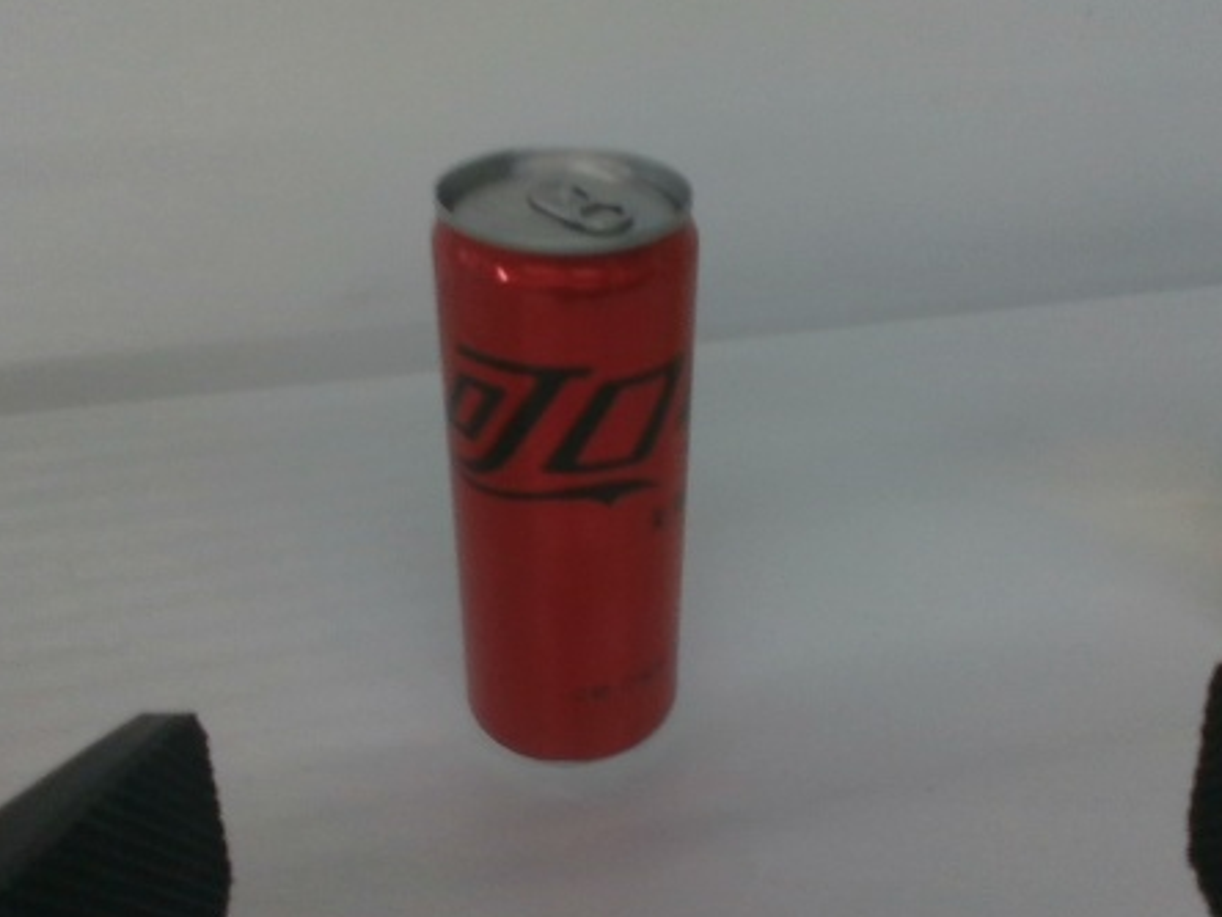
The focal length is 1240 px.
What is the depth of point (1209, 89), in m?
0.547
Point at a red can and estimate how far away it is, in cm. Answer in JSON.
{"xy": [562, 238], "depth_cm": 24.1}
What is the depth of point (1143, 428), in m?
0.454
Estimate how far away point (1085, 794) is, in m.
0.314
